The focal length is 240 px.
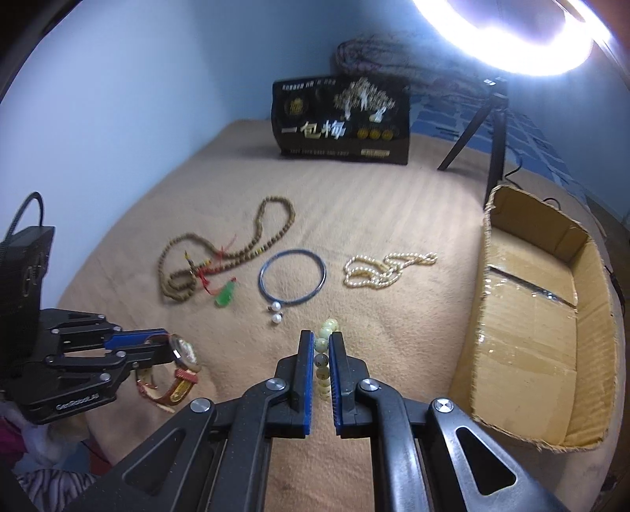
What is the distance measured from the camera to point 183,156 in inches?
20.07

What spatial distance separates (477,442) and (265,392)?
6.9cm

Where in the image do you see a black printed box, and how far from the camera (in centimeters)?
(343, 120), 33.8 centimeters

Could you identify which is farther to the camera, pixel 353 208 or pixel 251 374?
pixel 353 208

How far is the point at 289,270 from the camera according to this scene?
25.6 cm

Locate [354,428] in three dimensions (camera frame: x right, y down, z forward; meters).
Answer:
(0.012, 0.047, 0.062)

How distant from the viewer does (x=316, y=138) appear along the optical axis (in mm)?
364

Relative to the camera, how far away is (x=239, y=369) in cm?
19.7

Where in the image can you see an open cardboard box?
(543, 315)

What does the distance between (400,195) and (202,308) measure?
29.0 centimetres

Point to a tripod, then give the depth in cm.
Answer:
(498, 138), 22.6 cm

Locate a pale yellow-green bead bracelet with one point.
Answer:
(323, 360)

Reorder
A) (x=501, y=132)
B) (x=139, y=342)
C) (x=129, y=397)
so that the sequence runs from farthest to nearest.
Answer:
(x=501, y=132) → (x=129, y=397) → (x=139, y=342)

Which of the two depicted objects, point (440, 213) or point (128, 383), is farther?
point (440, 213)

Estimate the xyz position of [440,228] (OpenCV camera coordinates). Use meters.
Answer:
(0.151, -0.055, 0.266)

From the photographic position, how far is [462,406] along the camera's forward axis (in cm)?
11.0

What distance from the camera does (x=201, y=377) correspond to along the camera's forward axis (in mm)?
194

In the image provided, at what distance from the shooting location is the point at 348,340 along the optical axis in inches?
7.93

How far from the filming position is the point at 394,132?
32.2cm

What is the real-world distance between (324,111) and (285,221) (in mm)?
211

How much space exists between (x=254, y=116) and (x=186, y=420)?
82.7 cm
